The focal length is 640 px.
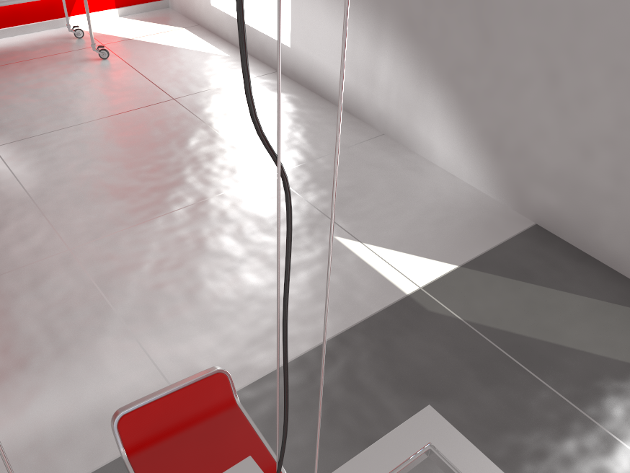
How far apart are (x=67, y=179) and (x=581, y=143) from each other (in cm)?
340

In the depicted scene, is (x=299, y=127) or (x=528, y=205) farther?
(x=299, y=127)

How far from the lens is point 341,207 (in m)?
4.35

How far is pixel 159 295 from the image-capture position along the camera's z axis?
142 inches

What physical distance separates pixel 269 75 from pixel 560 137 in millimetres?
3030

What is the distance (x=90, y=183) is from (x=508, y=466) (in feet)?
10.6

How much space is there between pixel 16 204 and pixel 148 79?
6.82 feet

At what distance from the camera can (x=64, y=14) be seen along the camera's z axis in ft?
22.3

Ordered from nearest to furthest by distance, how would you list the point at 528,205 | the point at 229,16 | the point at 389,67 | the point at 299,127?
the point at 528,205, the point at 389,67, the point at 299,127, the point at 229,16

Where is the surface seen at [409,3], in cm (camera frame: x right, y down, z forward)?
(67, -164, 449)

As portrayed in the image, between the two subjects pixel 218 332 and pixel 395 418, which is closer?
pixel 395 418

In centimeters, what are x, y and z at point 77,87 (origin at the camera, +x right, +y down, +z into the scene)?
(-210, -132, 567)

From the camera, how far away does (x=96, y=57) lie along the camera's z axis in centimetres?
622

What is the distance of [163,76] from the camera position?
19.5 feet

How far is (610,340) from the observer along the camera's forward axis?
11.3ft

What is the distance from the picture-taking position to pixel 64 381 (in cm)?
310

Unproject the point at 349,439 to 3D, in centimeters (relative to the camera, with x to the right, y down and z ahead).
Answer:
(16, 92, 290)

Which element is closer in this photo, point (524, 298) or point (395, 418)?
point (395, 418)

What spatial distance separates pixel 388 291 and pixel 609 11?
192 cm

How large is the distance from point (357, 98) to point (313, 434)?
3.18 m

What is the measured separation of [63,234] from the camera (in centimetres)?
400

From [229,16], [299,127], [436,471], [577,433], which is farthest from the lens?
[229,16]

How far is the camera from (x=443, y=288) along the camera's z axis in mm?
3731
